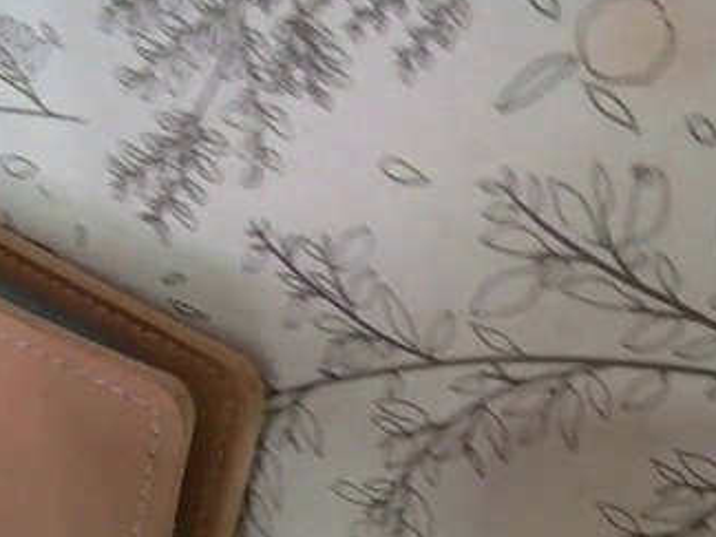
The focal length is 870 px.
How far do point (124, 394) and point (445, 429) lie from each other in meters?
0.038

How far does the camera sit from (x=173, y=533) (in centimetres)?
11.3

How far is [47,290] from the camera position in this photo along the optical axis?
4.70 inches

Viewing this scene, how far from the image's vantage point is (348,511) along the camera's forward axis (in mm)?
111

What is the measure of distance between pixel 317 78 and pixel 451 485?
5.1 centimetres

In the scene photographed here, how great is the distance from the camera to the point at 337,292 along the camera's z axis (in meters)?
0.105

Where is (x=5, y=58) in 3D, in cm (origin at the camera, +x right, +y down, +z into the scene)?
(-4.9, -2.9, 12.3)

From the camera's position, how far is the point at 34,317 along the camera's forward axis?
0.352 feet

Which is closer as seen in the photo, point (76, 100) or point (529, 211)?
point (529, 211)

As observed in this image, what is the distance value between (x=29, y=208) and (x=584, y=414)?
0.273ft

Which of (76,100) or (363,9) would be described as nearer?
(363,9)

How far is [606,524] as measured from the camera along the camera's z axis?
95 millimetres

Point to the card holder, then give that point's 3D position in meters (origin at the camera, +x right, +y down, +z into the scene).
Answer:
(12,451), at (-0.045, 0.024, 0.113)

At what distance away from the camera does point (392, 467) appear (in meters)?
0.107

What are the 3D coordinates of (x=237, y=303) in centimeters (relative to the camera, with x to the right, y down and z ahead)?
(-1.5, 0.5, 11.2)

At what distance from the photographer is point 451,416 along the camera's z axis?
0.101 m

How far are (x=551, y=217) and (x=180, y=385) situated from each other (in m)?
0.048
